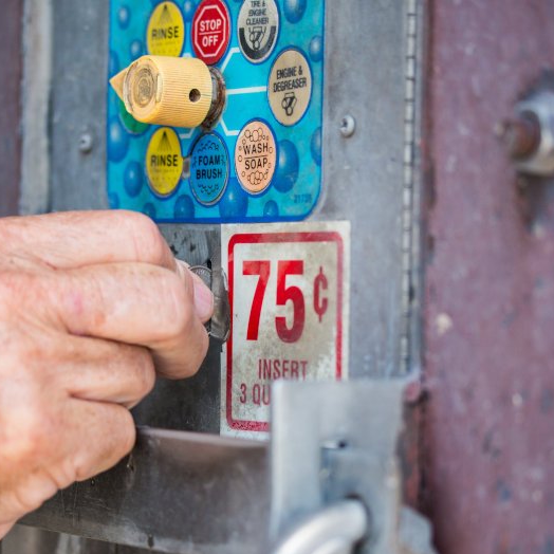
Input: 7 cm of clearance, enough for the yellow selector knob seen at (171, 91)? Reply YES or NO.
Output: YES
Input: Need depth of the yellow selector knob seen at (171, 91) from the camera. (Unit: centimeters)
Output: 72.5
